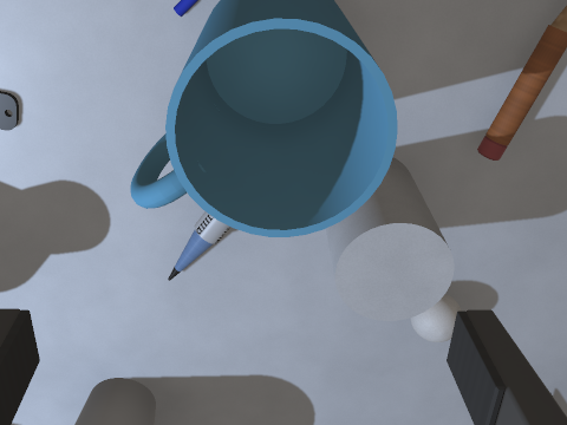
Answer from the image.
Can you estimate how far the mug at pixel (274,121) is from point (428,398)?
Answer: 0.226 meters
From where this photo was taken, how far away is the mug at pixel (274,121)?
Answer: 0.301 meters
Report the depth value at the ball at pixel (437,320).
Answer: 0.335 meters
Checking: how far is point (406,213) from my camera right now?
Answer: 0.256 meters
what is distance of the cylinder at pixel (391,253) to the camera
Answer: 0.254 meters
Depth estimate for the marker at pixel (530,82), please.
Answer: 0.287 meters
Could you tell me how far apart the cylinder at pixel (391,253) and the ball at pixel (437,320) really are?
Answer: 0.101 meters
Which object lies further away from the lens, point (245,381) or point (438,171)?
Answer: point (245,381)
